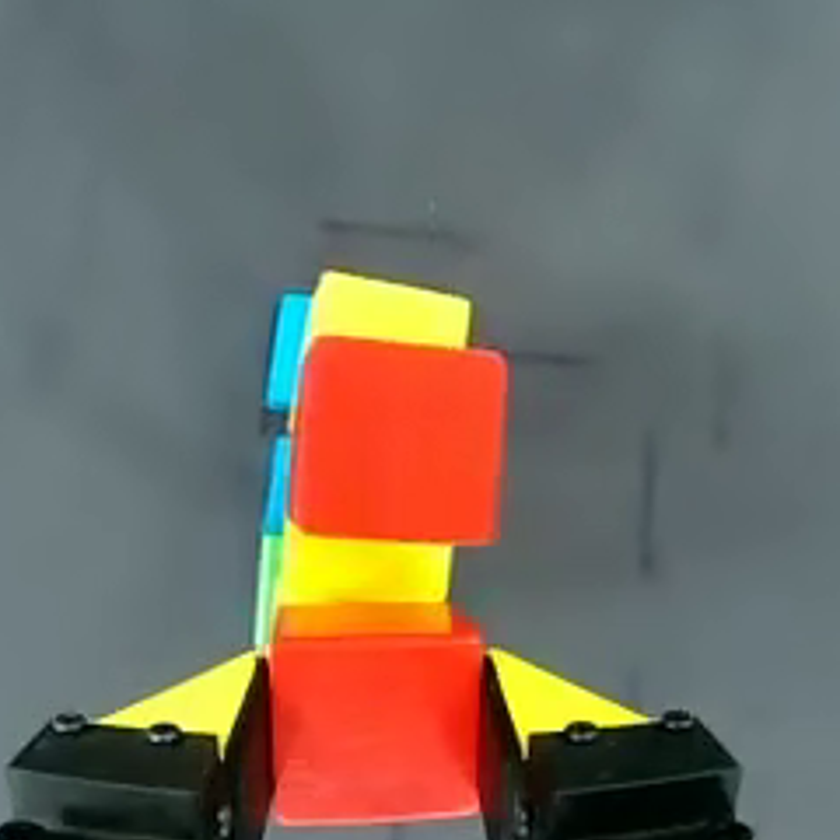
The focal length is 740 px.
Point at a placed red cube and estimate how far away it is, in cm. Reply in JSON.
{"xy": [400, 442], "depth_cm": 10.9}
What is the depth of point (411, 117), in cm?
24.2
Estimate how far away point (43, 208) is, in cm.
21.5
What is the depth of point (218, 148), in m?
0.228
